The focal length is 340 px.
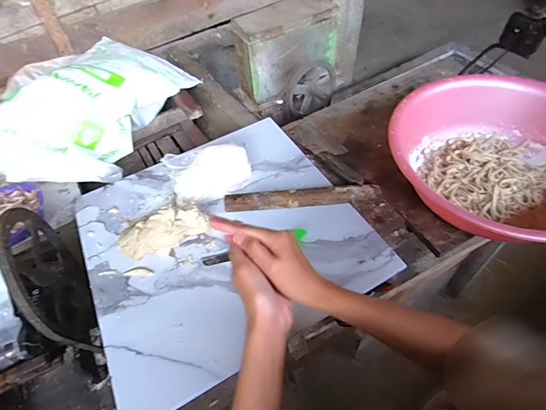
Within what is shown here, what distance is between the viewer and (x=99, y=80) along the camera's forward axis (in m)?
1.063

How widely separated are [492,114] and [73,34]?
5.116 feet

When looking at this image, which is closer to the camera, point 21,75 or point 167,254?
point 167,254

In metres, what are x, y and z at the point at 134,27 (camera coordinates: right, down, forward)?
(-0.628, -0.806, 1.531)

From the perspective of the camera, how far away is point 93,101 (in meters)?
1.062

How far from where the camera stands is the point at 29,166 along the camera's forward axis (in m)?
1.025

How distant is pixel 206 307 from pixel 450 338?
1.200ft

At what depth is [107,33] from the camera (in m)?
1.485

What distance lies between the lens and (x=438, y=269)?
38.80 inches

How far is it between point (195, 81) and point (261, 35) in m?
0.375

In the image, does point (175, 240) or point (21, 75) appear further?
point (21, 75)

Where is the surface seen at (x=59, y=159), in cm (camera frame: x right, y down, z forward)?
(-66.2, -14.1, 105.0)

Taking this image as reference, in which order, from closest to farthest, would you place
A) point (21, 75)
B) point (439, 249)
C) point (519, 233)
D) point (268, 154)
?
point (519, 233) → point (439, 249) → point (268, 154) → point (21, 75)

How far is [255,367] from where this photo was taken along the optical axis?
0.325 meters

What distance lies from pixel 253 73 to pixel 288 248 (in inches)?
34.73

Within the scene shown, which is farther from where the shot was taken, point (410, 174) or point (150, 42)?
point (150, 42)

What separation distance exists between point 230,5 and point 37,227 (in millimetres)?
1539

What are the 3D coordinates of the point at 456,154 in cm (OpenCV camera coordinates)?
(38.5, -10.6, 70.0)

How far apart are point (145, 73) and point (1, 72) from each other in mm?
689

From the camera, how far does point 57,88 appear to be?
1.042m

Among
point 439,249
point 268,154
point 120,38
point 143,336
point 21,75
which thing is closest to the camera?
point 143,336

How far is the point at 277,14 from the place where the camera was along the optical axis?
3.507ft

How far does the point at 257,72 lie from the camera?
1096mm
